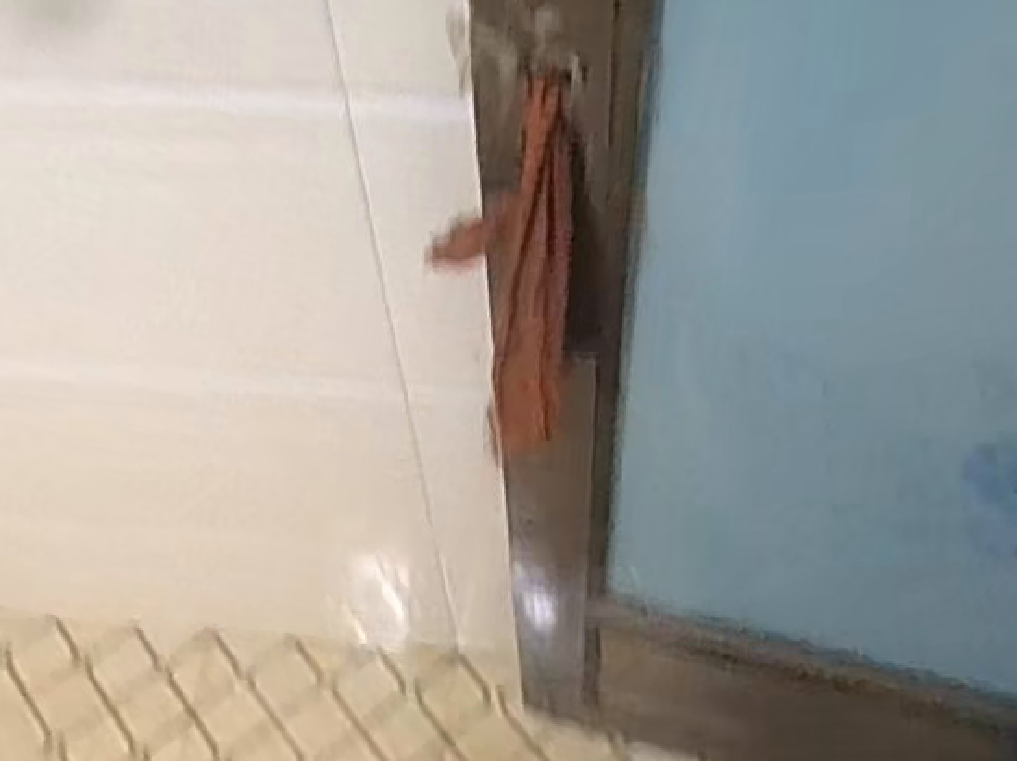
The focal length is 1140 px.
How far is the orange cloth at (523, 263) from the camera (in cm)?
59.9
